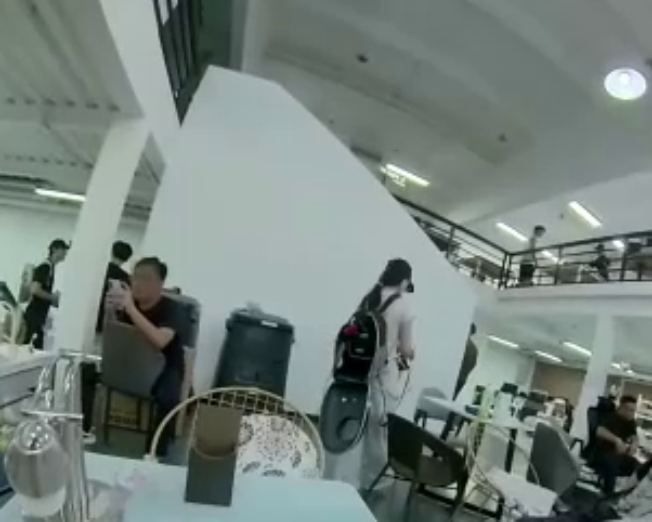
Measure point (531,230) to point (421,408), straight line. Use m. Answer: 4.77
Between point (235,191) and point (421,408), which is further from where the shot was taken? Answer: point (235,191)
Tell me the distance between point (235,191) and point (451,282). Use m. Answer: 2.62
